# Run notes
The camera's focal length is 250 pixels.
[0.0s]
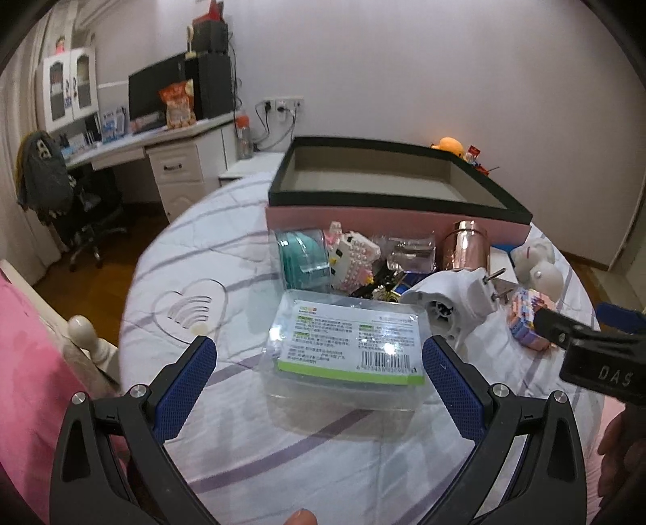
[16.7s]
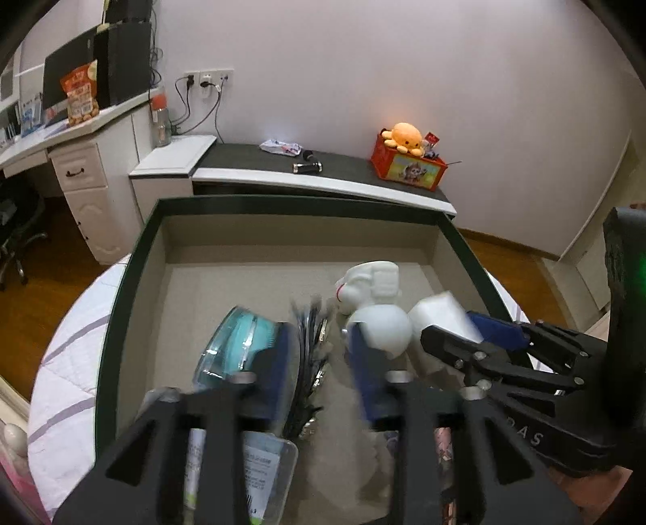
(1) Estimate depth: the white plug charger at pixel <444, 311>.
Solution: 150 millimeters or so.
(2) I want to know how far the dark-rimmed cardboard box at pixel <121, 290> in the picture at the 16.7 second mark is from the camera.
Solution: Roughly 118 millimeters from the viewpoint.
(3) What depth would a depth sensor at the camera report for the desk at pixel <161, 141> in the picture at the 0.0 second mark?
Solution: Approximately 874 millimeters.
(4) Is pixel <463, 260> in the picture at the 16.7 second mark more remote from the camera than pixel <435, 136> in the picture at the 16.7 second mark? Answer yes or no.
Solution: no
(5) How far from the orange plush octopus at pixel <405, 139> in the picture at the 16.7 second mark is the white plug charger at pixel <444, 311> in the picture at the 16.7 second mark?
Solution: About 1032 millimeters.
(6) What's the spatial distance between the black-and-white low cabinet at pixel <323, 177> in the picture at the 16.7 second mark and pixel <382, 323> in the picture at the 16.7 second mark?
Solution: Approximately 914 millimeters.
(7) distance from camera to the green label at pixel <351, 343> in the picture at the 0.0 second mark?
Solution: Its depth is about 119 millimeters.
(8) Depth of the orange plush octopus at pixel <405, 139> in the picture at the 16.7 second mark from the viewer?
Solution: Approximately 942 millimeters.
